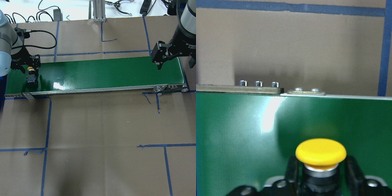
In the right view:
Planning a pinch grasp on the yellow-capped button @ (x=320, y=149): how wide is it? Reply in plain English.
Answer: 0.039 metres wide.
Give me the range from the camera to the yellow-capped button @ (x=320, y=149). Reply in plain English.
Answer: The camera is 0.149 metres from the yellow-capped button @ (x=320, y=149).
